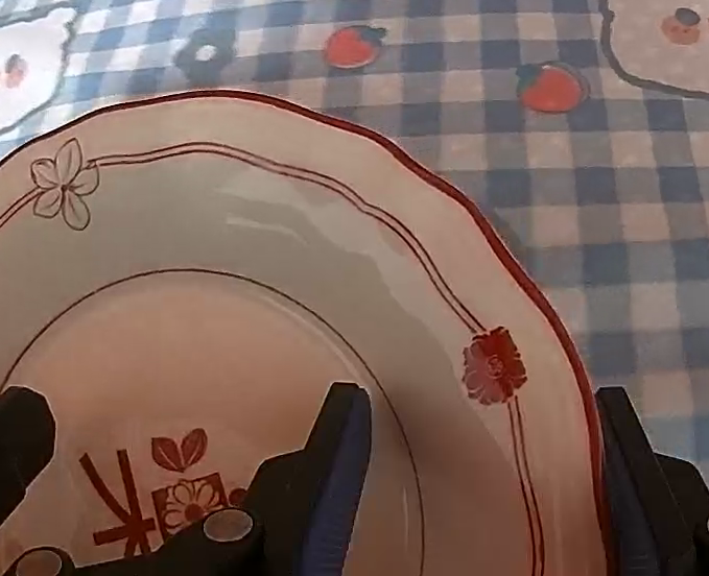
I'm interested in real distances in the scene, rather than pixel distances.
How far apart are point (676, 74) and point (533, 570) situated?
0.192 metres

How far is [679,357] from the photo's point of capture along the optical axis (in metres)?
0.176

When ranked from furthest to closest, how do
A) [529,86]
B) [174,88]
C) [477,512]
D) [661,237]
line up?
[174,88]
[529,86]
[661,237]
[477,512]

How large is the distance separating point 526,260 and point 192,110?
0.112 metres

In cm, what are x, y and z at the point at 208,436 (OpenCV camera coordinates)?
(-3.3, 3.3, 14.0)

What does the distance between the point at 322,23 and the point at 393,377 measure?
6.87 inches

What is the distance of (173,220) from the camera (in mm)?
142

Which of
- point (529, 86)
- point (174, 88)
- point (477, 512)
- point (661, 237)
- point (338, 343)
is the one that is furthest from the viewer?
point (174, 88)

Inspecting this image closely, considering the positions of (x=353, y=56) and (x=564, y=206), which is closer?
(x=564, y=206)

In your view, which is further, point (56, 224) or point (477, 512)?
point (56, 224)

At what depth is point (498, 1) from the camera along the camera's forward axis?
234mm

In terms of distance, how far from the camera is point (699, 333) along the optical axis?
17.6 cm

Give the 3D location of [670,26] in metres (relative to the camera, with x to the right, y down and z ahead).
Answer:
(0.122, -0.103, 0.216)

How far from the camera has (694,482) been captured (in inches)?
3.19

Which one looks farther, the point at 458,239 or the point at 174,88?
the point at 174,88

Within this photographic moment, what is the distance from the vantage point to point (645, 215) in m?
0.193

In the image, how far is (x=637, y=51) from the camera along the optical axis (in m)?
0.215

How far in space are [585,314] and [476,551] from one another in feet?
0.333

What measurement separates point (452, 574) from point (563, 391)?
0.042 metres

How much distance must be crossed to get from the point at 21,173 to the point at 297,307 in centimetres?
8.0

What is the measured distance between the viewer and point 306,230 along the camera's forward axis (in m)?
0.130

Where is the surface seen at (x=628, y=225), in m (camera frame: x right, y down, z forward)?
(0.087, -0.020, 0.193)

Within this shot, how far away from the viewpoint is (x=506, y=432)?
0.103 metres
